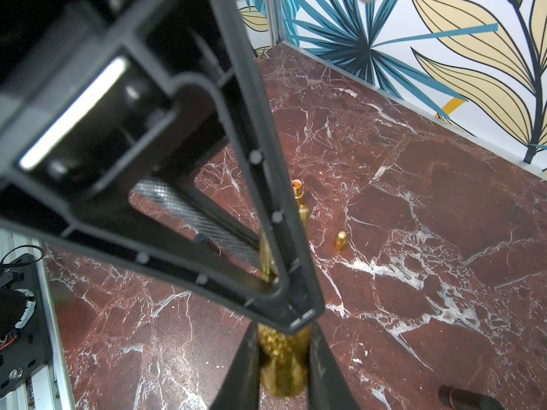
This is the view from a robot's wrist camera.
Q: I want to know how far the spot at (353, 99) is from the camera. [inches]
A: Somewhere near 19.8 inches.
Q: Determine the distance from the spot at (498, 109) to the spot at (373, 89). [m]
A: Looks like 0.225 metres.
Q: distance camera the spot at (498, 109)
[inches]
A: Close to 14.8 inches.
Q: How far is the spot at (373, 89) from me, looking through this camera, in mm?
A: Its depth is about 508 millimetres.
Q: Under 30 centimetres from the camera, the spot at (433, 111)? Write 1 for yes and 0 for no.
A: 0
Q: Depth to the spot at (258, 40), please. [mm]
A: I'd say 688 millimetres.
